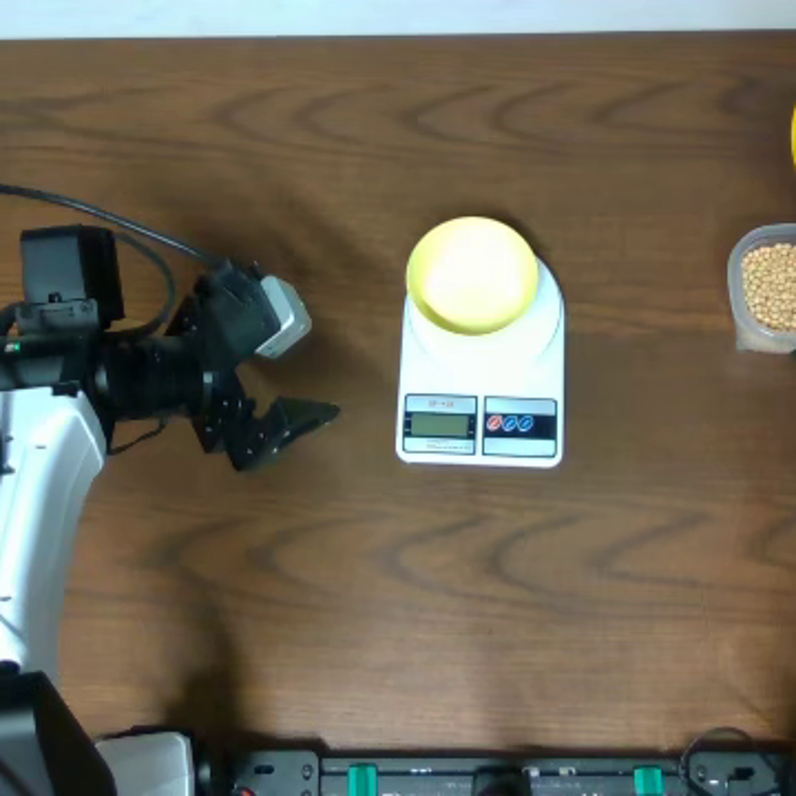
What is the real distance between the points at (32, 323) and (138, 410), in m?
0.089
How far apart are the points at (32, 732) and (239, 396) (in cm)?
31.2
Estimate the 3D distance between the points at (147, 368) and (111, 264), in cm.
7.1
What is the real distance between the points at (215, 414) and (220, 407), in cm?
0.8
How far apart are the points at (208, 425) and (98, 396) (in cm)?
14.2
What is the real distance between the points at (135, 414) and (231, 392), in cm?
6.4
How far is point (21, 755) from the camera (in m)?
0.409
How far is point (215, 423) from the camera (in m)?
0.707
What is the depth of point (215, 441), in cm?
70.9
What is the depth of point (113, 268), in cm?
66.0
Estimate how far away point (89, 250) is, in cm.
64.4
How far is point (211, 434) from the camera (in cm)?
71.3
